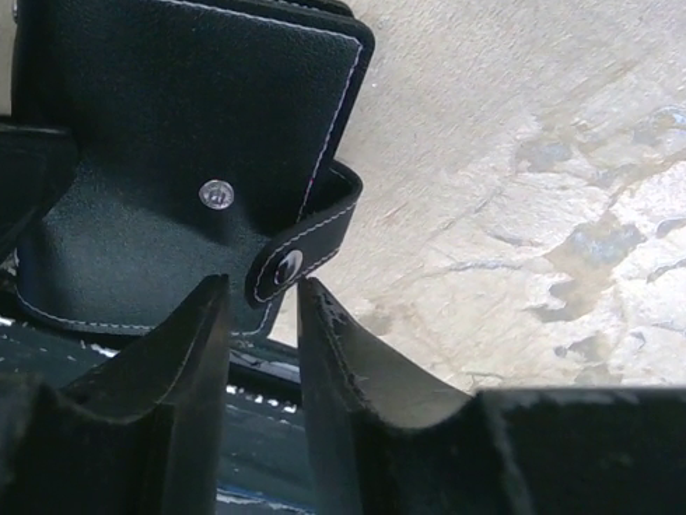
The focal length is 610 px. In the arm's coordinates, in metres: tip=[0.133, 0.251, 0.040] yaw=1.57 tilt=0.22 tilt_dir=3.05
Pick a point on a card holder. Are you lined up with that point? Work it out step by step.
Card holder: at (185, 125)
Where the gripper would land: (263, 295)
Gap right in the picture: about -0.017 m
Gap up in the picture: about 0.037 m
Picture right, in the arm's axes = (cos(yaw), sin(yaw)) = (cos(1.57), sin(1.57)) = (0.001, 1.000)
Picture up, in the arm's axes = (-sin(yaw), cos(yaw)) = (-1.000, 0.001)
Move = gap right * picture right + gap up * picture up = -0.017 * (0.001, 1.000) + 0.037 * (-1.000, 0.001) = (-0.037, -0.017) m
Goal = tip + move = (0.133, 0.251) + (-0.037, -0.017) = (0.096, 0.234) m
Length of the move = sqrt((-0.037)^2 + (-0.017)^2) = 0.041 m
Lined up (within 0.02 m)? 0.041 >= 0.02, so no
